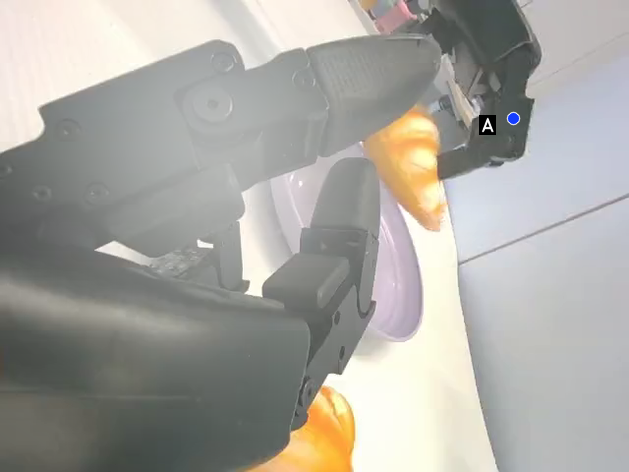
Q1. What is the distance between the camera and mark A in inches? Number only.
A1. 9.0

